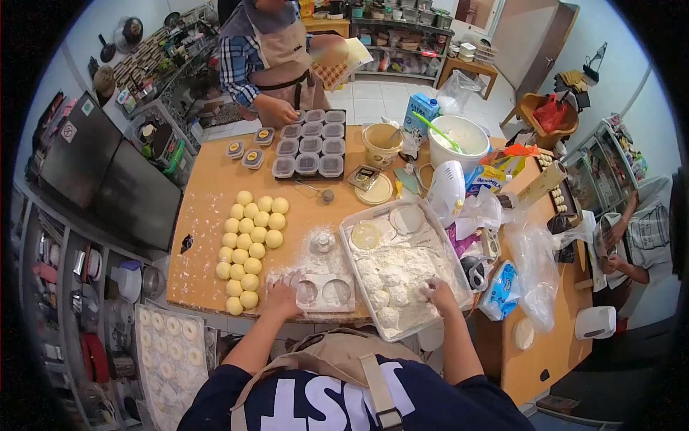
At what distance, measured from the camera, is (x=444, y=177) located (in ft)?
1.826

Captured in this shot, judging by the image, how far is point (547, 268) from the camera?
22.45 inches

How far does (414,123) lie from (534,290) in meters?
0.732

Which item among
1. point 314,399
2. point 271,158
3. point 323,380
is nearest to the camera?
point 314,399

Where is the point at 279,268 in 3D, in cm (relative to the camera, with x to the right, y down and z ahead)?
(-20.9, 13.3, 62.7)

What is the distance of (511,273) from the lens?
55.6 cm

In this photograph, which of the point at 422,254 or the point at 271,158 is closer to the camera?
the point at 422,254

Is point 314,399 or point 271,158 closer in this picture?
point 314,399

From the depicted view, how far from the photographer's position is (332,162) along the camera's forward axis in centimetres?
71.6

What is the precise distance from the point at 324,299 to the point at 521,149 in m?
0.794

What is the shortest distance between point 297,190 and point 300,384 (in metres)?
0.598

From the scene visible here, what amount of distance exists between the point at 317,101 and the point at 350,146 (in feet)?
1.341

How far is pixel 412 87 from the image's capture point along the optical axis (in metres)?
2.010

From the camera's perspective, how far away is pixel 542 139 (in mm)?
1375

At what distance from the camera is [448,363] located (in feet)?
1.205

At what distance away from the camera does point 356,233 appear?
2.091ft

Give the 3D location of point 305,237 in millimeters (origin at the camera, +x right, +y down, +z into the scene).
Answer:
(-134, 42, 663)

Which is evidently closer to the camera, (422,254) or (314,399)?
(314,399)

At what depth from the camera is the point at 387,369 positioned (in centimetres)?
23.2

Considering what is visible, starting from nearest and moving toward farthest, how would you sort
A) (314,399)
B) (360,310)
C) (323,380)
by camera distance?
(314,399) → (323,380) → (360,310)

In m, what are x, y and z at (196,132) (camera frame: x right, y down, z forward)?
(-1.440, -0.859, 1.583)

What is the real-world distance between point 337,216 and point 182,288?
0.611 m

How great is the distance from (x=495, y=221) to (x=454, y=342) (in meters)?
0.390
